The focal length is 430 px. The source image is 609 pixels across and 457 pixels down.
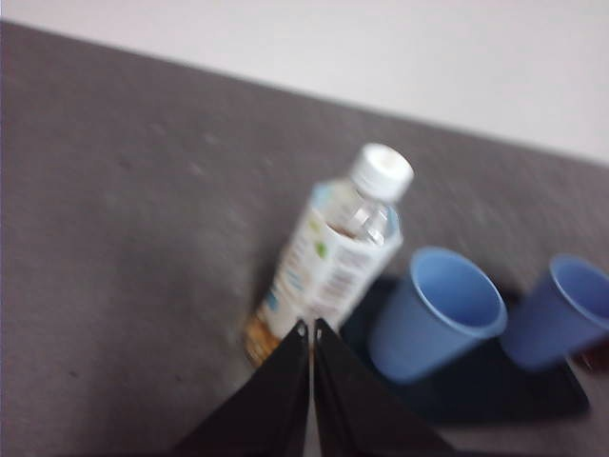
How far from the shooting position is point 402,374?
38.2 centimetres

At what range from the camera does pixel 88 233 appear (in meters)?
0.40

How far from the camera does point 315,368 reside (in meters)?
0.11

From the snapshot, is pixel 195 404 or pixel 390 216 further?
pixel 195 404

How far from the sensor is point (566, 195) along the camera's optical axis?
0.81 m

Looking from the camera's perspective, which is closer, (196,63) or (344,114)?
(196,63)

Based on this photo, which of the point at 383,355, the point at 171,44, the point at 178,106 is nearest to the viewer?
the point at 383,355

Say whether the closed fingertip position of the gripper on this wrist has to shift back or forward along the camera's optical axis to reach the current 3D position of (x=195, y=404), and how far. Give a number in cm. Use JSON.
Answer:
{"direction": "forward", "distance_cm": 19.9}

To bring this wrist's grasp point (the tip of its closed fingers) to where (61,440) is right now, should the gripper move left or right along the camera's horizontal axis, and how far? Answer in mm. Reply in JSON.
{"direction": "left", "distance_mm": 163}

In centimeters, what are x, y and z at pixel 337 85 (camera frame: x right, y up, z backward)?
(4.4, 24.4, -73.3)

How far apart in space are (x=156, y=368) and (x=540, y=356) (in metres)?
0.37

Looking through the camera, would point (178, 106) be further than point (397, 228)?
Yes

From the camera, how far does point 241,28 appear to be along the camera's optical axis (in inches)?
25.32

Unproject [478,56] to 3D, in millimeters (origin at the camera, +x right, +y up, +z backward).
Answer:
(281, 291, -731)

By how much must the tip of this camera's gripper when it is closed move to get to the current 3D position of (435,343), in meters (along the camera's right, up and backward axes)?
(0.095, -0.059, -0.212)

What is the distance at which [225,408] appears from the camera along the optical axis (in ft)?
0.26

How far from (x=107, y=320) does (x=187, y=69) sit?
451mm

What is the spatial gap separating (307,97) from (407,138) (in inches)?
7.32

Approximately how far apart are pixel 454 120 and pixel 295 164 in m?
0.40

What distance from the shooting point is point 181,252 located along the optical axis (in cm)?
41.5

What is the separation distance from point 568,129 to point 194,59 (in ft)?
2.41

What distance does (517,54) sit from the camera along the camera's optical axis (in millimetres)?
740

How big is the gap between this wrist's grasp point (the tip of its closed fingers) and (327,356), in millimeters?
26

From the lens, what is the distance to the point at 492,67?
29.55 inches

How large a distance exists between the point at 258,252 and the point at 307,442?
18.9cm

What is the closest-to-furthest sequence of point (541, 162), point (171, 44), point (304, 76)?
1. point (171, 44)
2. point (304, 76)
3. point (541, 162)

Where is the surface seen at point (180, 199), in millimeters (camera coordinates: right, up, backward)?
(-141, 32, -464)
